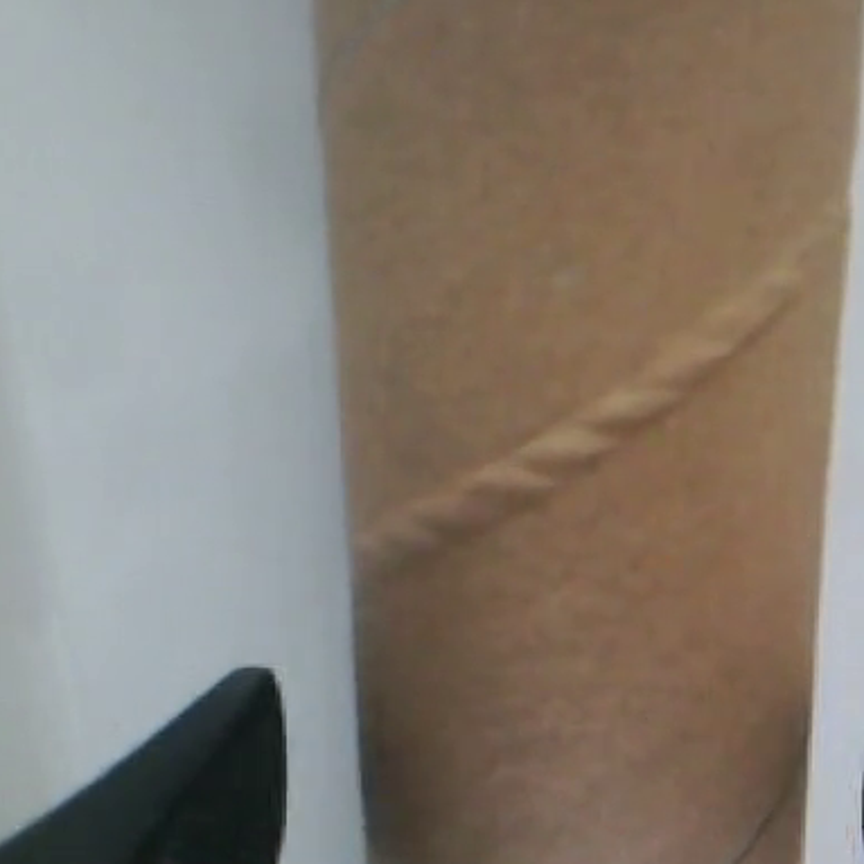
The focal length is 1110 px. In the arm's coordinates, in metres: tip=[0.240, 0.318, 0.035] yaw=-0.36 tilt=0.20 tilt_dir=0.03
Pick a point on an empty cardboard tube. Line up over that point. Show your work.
Empty cardboard tube: pixel (583, 301)
Where the gripper would land: (585, 749)
Gap right in the image ≈ -0.006 m
Gap up in the image ≈ 0.051 m
Image right, in the arm's axes = (cos(yaw), sin(yaw)) = (cos(-0.36), sin(-0.36)) = (0.936, -0.352)
Image up, in the arm's axes = (-sin(yaw), cos(yaw)) = (0.352, 0.936)
Move = gap right * image right + gap up * image up = -0.006 * (0.936, -0.352) + 0.051 * (0.352, 0.936) = (0.012, 0.050) m
New position = tip + move = (0.240, 0.318) + (0.012, 0.050) = (0.252, 0.368) m
Distance to move = sqrt(0.012^2 + 0.050^2) = 0.051 m
Already lined up (within 0.02 m)? 0.051 >= 0.02, so no
